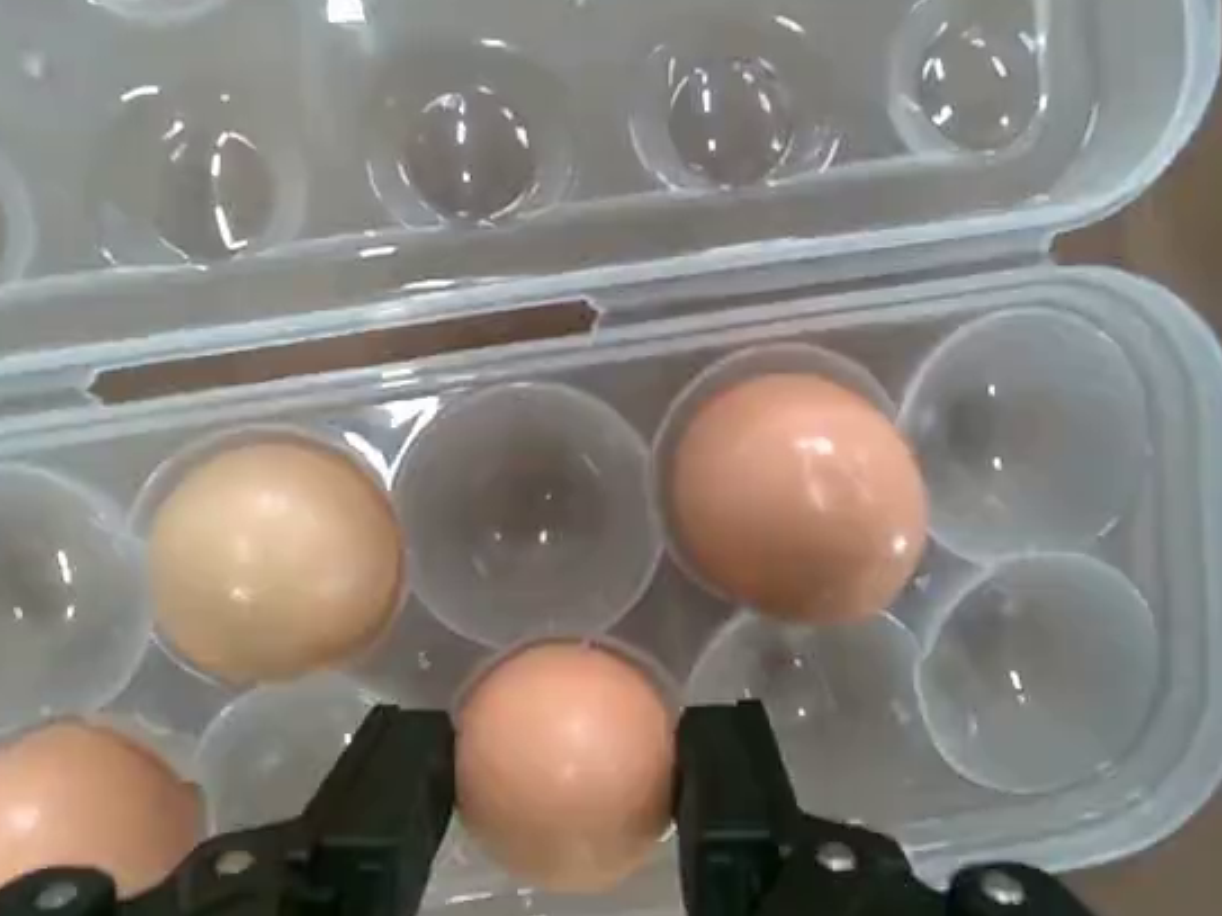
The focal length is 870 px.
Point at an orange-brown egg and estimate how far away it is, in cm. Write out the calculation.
Position in the image: (273, 550)
Edges: (151, 575), (401, 544)
Apparent span = sqrt((401 - 151)^2 + (575 - 544)^2) = 252 px
Real span ≈ 4.1 cm
Depth = focal length * real span / apparent span = 870 * 4.1 / 252 = 14.2 cm
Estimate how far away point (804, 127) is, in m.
0.16
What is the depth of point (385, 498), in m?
0.16
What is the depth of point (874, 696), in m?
0.17
